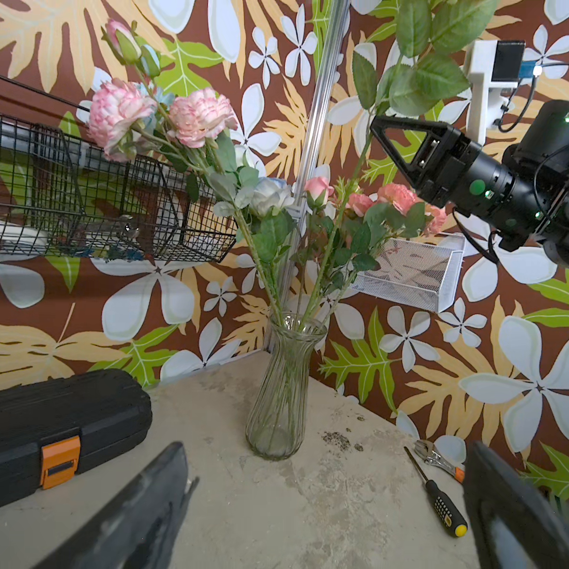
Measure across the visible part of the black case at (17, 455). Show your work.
True size ≈ 14.0 cm
Opposite edges: (3, 390), (27, 495)
Apparent size = √((27 − 3)² + (495 − 390)²) = 108 px
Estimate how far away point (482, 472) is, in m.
0.09
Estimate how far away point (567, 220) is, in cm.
30.8
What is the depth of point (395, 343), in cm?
78.3
